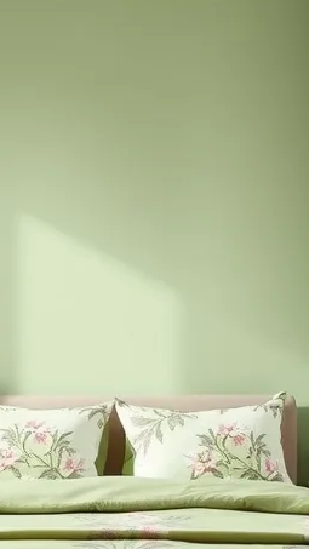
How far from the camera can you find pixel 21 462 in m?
4.46

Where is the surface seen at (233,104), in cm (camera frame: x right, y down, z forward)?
(35, -75, 517)

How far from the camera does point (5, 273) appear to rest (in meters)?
5.07

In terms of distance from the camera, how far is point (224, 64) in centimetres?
518

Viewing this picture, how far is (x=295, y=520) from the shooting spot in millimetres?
3490

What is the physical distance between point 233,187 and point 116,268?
625 millimetres

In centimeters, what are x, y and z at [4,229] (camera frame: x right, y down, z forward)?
(-66, -20, 509)

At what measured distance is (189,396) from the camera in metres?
5.00

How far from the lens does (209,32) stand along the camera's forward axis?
5.18 m

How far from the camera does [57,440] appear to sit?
453cm

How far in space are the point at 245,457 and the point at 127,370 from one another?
0.77m

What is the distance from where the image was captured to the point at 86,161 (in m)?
5.12

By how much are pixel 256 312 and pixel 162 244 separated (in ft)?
1.66

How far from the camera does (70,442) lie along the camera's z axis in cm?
454

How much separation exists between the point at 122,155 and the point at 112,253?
44cm

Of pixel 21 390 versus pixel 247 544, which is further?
pixel 21 390

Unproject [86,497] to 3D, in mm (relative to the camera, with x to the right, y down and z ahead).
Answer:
(-215, 708, 3646)

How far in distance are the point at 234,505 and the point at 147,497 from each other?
28 cm

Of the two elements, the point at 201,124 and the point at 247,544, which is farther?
the point at 201,124

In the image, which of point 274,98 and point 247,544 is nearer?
point 247,544

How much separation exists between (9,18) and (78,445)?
6.33 ft
